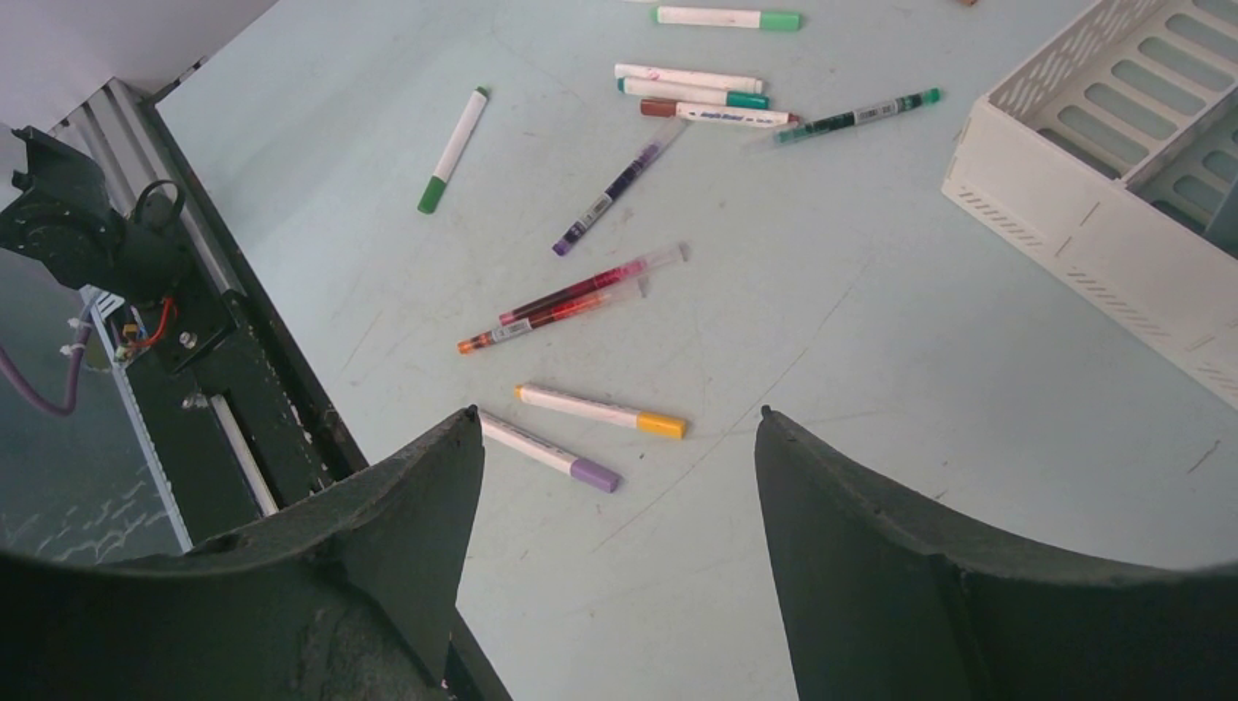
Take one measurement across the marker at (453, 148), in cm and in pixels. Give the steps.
Physical size ≈ 12.4 cm
Edge pixels: (423, 213), (483, 87)
Size in the image = √((483 - 423)² + (213 - 87)²) = 140 px
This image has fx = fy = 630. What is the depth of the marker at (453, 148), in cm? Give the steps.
Distance = focal length · physical size / size in the image = 630 · 12.4 / 140 = 55.8 cm
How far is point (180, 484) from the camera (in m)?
0.495
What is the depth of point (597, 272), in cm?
46.6
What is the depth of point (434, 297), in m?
0.497
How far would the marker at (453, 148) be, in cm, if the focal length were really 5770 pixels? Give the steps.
Distance = focal length · physical size / size in the image = 5770 · 12.4 / 140 = 511.1 cm
